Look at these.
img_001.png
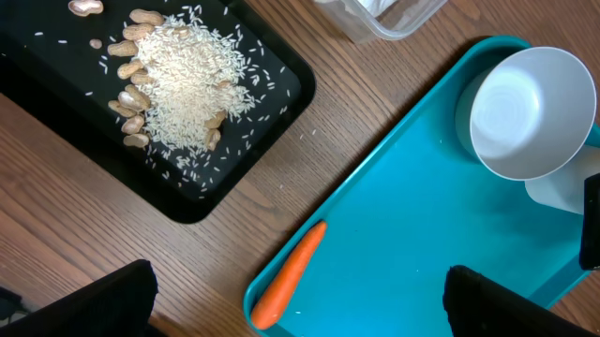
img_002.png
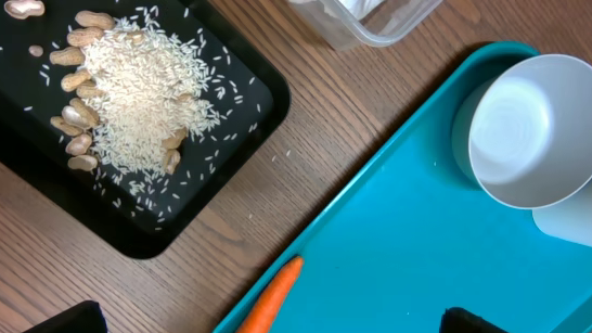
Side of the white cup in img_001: right.
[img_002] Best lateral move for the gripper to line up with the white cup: right.
